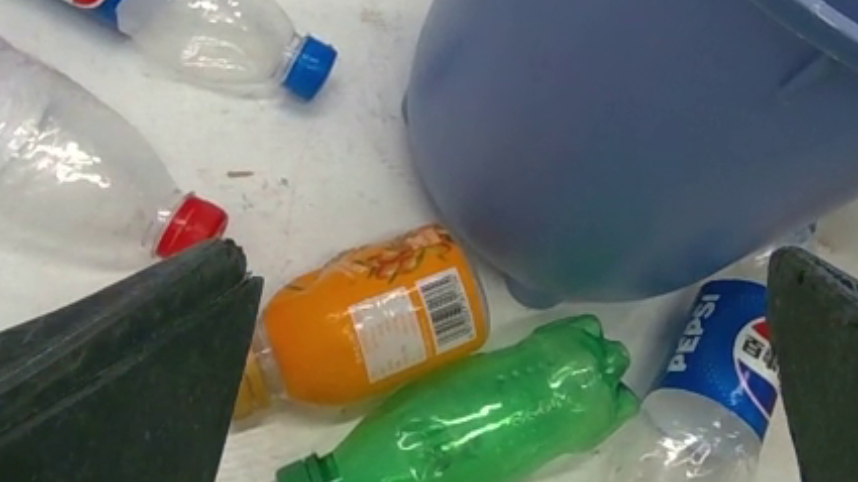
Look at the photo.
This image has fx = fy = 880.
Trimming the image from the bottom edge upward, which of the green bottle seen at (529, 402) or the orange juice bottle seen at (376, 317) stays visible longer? the orange juice bottle
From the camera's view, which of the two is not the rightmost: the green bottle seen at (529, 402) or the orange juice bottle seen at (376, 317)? the orange juice bottle
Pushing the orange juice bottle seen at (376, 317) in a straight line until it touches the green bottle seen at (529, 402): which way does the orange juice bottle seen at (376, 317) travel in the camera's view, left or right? right
